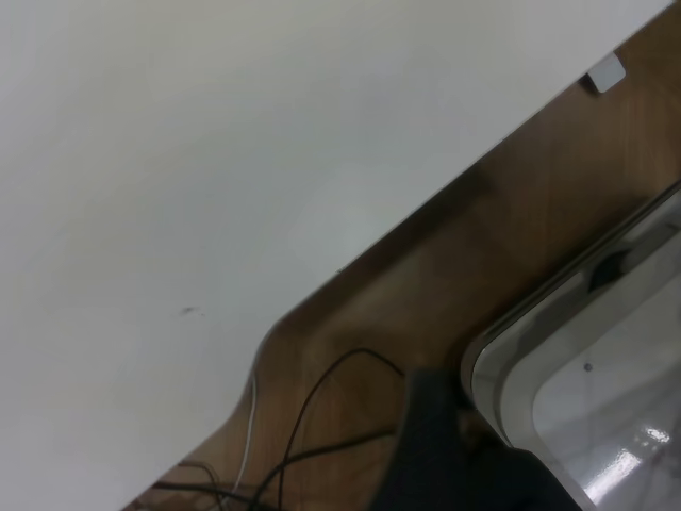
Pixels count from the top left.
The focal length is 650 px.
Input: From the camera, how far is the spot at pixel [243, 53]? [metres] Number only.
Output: 0.388
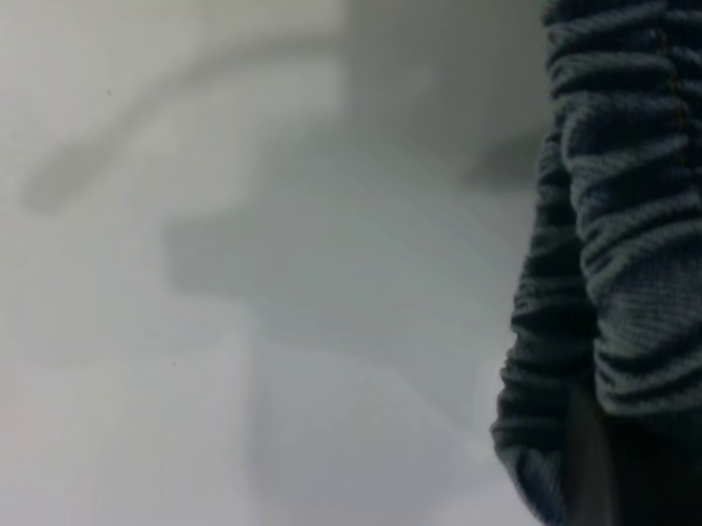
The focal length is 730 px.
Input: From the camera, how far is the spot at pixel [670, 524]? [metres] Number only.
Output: 0.082
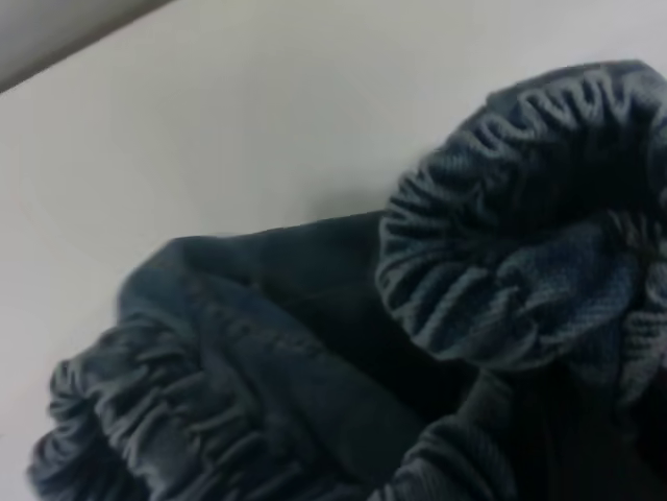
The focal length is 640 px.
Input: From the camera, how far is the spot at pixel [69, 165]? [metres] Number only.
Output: 0.426
